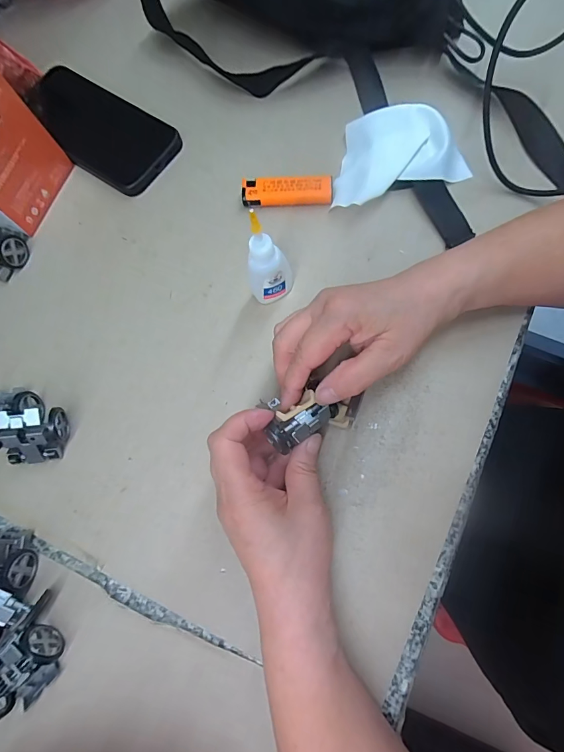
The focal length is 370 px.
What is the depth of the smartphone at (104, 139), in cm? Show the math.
Edges: (31, 88), (163, 170)
True size parallel to the image plane: about 15.0 cm
Apparent size = sqrt((163 - 31)^2 + (170 - 88)^2) = 155 px
Depth = focal length * true size / apparent size = 370 * 15.0 / 155 = 35.8 cm
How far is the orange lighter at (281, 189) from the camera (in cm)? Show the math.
Edges: (241, 193), (332, 189)
True size parallel to the image plane: about 8.2 cm
Apparent size = sqrt((332 - 241)^2 + (193 - 189)^2) = 91 px
Depth = focal length * true size / apparent size = 370 * 8.2 / 91 = 33.3 cm
